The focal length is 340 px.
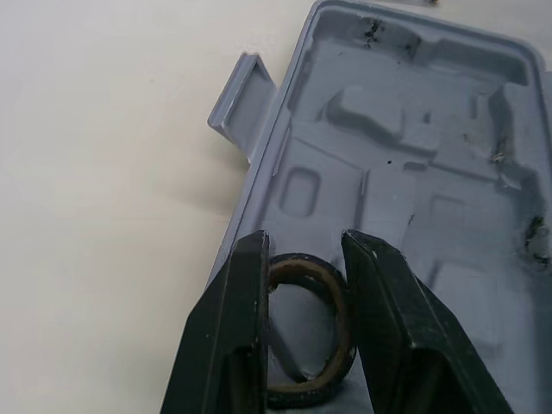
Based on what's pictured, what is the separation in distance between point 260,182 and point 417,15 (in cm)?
13.5

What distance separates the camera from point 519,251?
0.423ft

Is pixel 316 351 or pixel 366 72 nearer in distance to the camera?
pixel 316 351

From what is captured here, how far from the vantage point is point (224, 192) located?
0.451ft

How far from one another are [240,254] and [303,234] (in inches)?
1.78

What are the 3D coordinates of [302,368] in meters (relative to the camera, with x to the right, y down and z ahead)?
(0.008, 0.047, 0.098)

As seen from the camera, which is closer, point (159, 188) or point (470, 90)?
point (159, 188)

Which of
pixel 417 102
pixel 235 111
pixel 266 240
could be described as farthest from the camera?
pixel 417 102

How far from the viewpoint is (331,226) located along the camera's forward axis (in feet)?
0.408

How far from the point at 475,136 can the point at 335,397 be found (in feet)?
0.426

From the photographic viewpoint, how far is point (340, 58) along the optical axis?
0.178 metres

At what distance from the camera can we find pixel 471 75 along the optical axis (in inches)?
6.94

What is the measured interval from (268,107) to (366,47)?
0.085m

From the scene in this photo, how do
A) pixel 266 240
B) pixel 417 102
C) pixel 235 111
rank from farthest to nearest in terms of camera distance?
pixel 417 102 > pixel 235 111 > pixel 266 240

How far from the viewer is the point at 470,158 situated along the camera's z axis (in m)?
0.149

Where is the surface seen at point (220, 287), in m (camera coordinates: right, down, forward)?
(-0.012, 0.017, 0.071)

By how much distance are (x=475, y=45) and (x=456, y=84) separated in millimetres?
26

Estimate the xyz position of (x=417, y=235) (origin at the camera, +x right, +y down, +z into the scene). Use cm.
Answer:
(5.3, 1.0, 12.8)

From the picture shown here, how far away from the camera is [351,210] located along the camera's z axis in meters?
0.129

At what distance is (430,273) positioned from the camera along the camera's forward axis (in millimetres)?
120

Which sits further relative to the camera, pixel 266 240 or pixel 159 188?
pixel 159 188

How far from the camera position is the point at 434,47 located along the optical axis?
18.0 cm

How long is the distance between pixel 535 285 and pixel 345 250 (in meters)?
0.081
